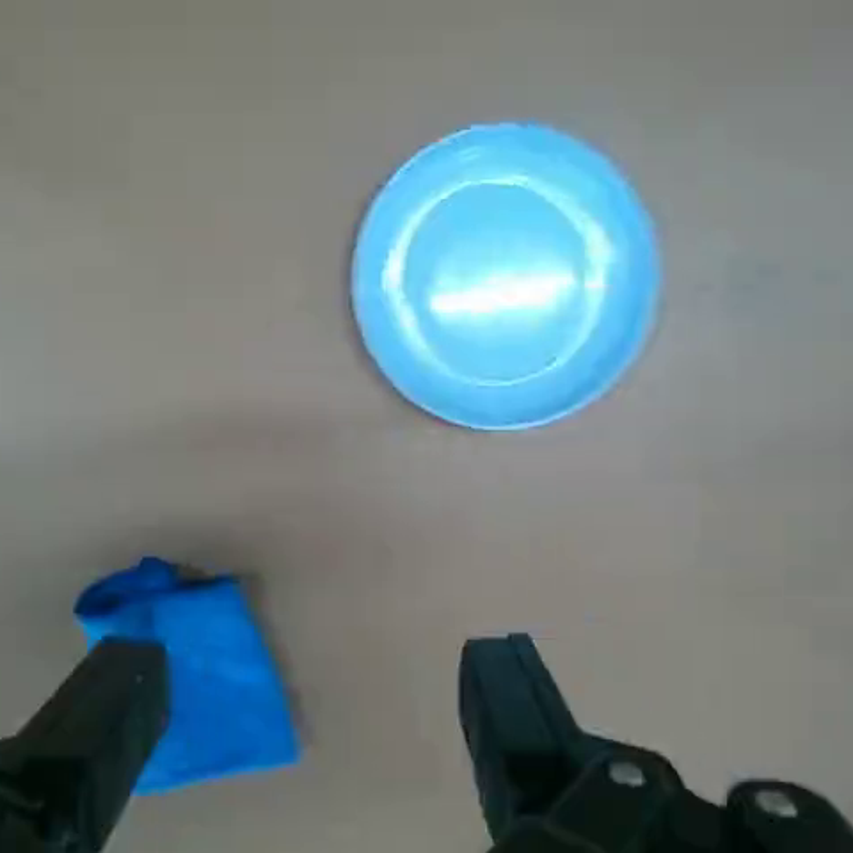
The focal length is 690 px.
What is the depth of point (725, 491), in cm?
49.0
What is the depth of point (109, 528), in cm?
49.2
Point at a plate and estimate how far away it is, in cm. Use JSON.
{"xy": [505, 274], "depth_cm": 46.8}
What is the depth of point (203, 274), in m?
0.475
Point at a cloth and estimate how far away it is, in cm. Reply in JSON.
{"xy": [194, 685], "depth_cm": 47.9}
